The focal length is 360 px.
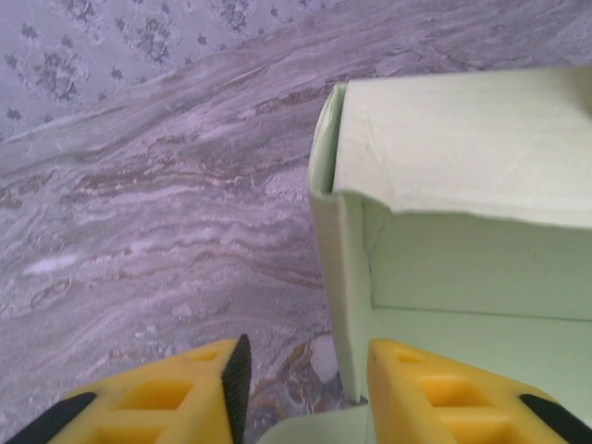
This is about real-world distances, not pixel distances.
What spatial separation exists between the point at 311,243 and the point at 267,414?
0.280 ft

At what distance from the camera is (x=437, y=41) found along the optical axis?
1.189 feet

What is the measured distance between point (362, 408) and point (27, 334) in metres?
0.167

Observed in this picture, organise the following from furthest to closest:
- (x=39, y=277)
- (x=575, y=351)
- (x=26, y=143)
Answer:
(x=26, y=143), (x=39, y=277), (x=575, y=351)

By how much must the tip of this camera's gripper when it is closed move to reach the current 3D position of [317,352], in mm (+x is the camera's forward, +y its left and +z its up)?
(53, -6, -17)

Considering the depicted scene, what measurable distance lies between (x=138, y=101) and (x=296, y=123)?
20.5 centimetres

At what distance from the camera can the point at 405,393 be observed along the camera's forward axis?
0.207 feet

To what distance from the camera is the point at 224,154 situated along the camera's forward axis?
275 millimetres

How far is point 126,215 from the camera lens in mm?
239

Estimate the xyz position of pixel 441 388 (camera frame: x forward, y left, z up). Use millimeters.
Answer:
(70, -27, -32)

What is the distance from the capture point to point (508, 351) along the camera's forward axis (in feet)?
0.401

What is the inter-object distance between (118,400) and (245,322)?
102 millimetres

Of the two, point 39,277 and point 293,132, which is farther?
point 293,132

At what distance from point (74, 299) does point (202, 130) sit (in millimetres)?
171

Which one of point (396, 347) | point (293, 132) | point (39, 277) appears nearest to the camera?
point (396, 347)

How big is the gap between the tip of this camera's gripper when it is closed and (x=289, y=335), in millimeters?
63

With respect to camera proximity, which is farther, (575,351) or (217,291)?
(217,291)

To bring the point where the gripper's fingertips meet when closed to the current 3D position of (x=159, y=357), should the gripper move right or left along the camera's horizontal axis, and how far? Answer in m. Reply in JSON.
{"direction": "left", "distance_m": 0.063}

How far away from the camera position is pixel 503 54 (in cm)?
31.4

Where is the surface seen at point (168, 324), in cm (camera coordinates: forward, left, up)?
(16.9, 6.2, -4.7)

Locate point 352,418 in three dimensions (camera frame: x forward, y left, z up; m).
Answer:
(0.125, -0.018, -0.068)

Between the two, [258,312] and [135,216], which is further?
[135,216]

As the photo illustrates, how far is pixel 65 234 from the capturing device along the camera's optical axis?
0.235 meters

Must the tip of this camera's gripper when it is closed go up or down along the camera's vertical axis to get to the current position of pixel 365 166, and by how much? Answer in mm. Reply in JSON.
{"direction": "up", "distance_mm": 45}

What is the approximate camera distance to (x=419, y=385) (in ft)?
0.221

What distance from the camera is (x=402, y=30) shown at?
0.403 metres

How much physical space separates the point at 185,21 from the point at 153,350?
423mm
